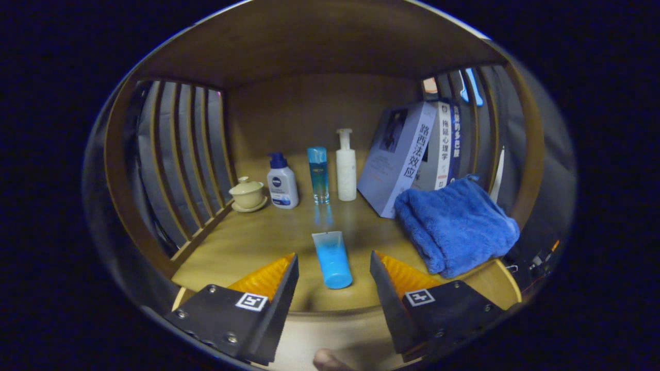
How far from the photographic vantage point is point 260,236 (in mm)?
271

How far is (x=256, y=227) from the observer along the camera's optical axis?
0.298 meters

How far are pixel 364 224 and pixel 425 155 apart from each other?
202 millimetres

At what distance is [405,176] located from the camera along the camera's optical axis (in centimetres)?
27.0

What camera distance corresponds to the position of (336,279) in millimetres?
153

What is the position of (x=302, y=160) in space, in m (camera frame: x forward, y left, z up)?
(0.417, 0.080, 0.093)

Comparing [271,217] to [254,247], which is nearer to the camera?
[254,247]

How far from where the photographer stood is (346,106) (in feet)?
1.199

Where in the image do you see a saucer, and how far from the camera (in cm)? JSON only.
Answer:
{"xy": [252, 209], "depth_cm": 35.0}

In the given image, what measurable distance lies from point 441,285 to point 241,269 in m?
0.237

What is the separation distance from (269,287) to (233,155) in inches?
16.91

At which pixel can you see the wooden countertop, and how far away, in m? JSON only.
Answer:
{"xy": [242, 242], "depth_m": 0.250}

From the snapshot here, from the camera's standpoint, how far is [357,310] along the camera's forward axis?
0.133 meters

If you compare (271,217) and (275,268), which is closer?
(275,268)

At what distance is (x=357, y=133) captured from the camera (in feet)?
1.299

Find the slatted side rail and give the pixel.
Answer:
[180, 170]

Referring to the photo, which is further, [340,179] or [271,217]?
[340,179]

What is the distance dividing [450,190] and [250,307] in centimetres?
32.6

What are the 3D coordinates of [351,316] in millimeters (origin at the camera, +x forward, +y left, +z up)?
(127, -18, -146)

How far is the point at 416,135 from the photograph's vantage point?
24.2 centimetres
